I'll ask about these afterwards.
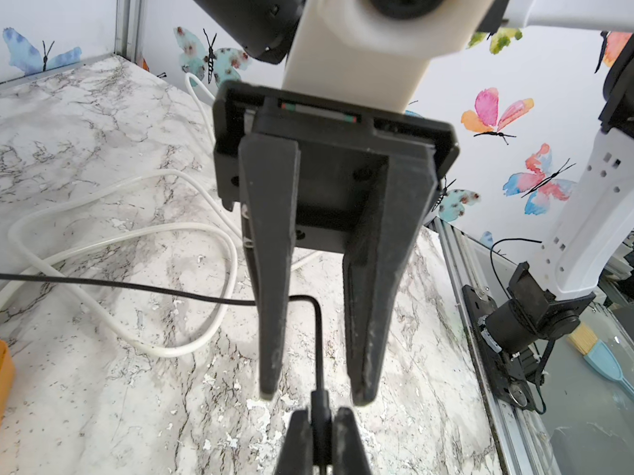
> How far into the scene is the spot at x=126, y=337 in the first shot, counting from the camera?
Around 0.265 m.
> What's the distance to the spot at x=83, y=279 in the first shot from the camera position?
Around 0.279 m.
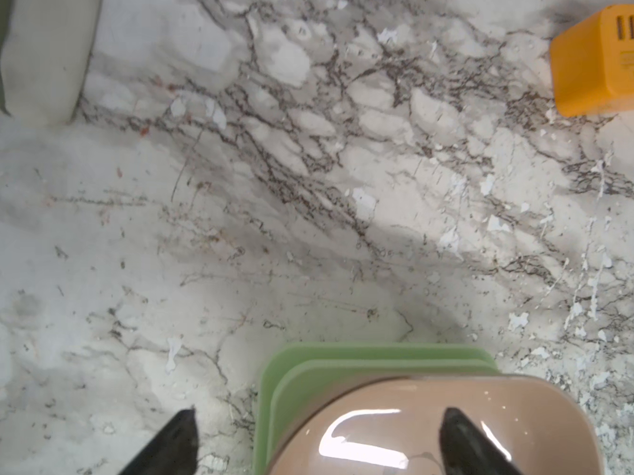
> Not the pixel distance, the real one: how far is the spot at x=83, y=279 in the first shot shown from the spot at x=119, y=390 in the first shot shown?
Around 0.099 m.
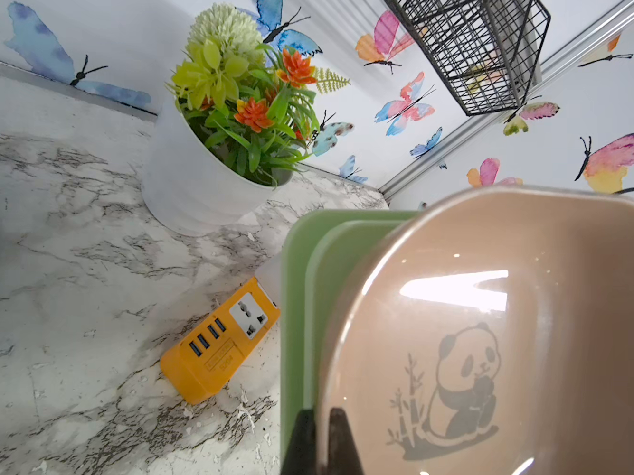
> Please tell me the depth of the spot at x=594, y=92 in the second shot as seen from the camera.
Around 0.187 m.
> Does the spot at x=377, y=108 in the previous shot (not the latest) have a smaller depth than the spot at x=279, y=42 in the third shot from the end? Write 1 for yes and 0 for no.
0
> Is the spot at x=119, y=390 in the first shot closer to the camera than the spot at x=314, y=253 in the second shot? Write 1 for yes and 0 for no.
0
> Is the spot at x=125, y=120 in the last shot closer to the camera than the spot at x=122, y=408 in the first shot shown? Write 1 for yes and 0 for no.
0
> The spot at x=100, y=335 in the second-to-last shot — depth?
Around 0.149 m.
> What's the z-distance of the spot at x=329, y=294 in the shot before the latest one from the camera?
Around 0.175 m.
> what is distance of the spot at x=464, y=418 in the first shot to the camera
Around 0.389 m.
